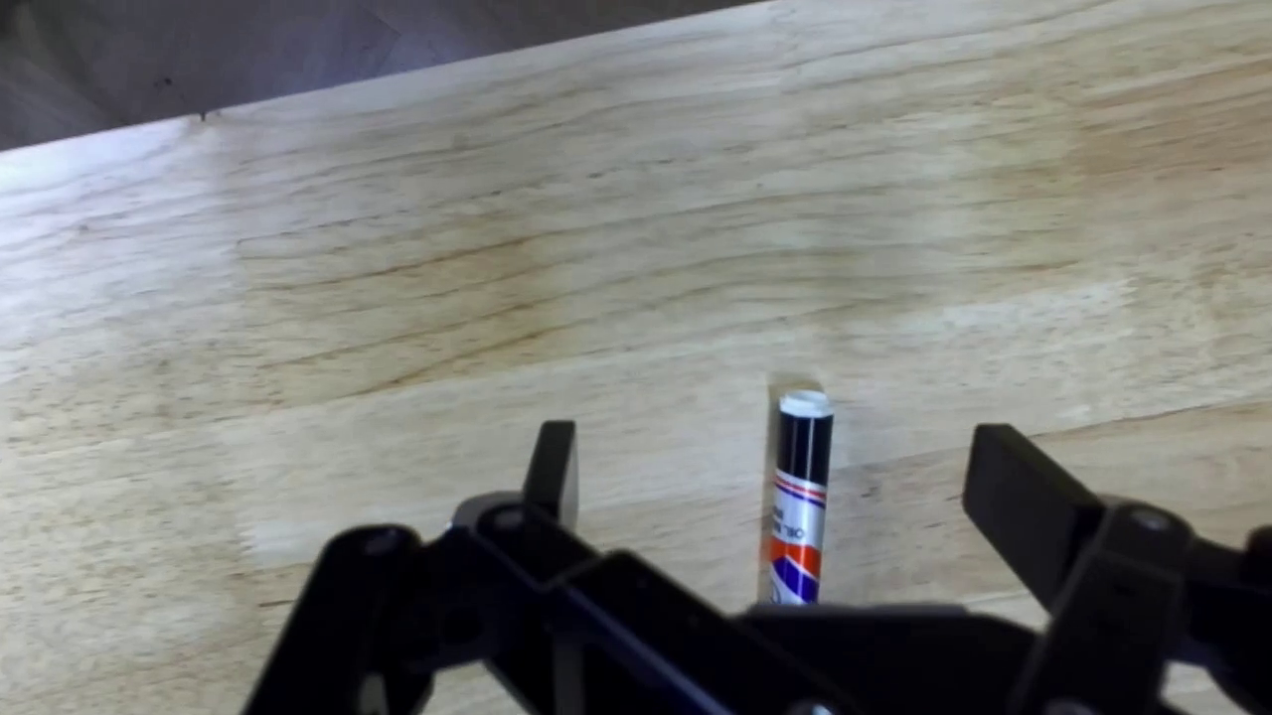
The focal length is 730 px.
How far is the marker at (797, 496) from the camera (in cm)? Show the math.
Real size ≈ 1.5 cm
Opposite edges: (774, 495), (826, 499)
Apparent size = √((826 − 774)² + (499 − 495)²) = 52 px
Depth = focal length × real size ÷ apparent size = 730 × 1.5 ÷ 52 = 21.1 cm
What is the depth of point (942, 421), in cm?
22.5
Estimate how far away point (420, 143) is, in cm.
20.6
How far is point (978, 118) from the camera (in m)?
0.205
